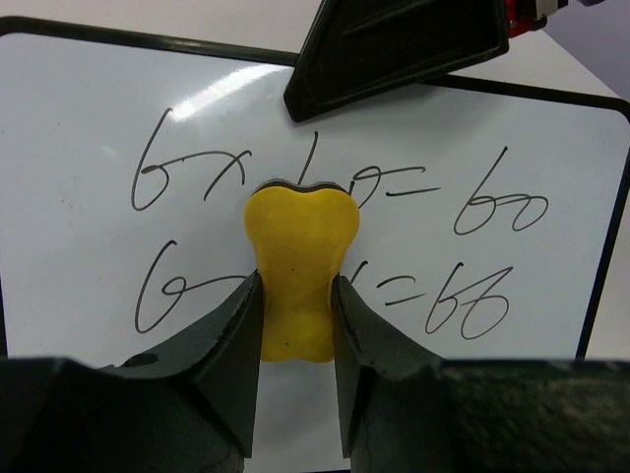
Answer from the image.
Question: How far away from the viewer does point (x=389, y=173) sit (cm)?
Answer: Approximately 17.6 cm.

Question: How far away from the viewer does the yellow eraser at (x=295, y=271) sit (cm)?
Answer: Approximately 14.1 cm.

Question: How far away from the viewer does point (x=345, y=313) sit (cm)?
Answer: Approximately 11.3 cm.

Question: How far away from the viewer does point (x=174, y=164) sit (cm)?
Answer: Approximately 15.9 cm.

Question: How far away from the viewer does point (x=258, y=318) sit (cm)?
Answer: Approximately 10.0 cm.

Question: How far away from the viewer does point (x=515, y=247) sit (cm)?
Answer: Approximately 19.6 cm.

